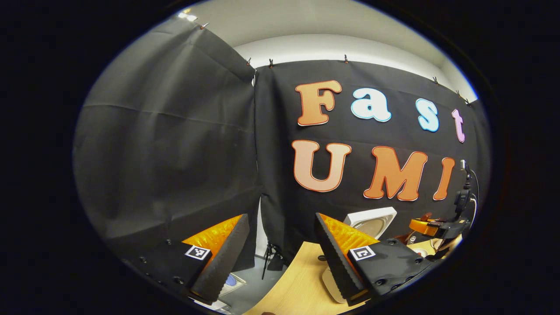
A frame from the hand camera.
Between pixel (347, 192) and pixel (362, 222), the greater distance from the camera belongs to pixel (347, 192).
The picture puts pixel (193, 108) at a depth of 0.446 meters.
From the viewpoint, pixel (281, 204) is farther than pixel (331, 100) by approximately 0.212 meters.
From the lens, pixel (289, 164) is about 0.855 meters away.
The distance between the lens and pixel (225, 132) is 0.636 meters.
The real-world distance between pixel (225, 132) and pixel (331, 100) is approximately 0.609 meters.
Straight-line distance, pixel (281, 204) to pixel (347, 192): 0.452 meters.
